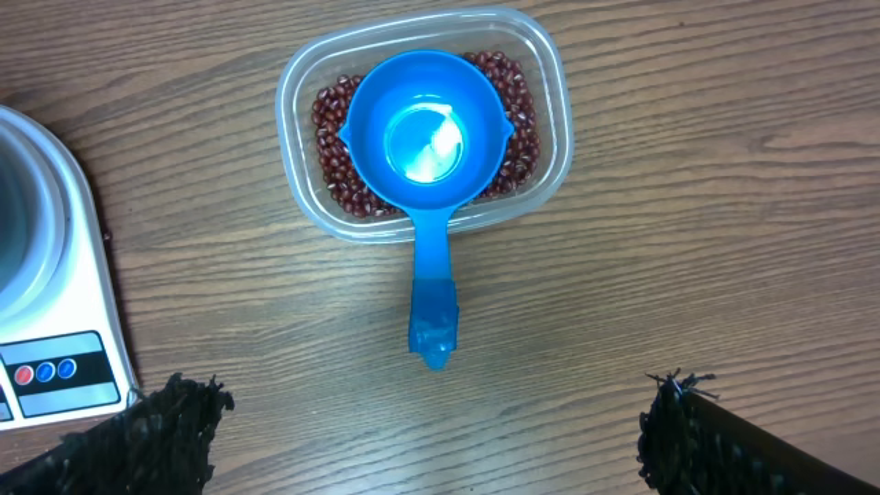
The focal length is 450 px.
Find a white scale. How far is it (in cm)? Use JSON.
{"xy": [65, 365], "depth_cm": 29.8}
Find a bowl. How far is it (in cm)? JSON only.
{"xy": [465, 29], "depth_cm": 24.3}
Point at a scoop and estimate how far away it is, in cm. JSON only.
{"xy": [426, 131], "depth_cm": 27.5}
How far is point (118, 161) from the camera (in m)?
0.307
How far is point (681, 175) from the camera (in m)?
0.321
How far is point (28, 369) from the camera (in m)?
0.298
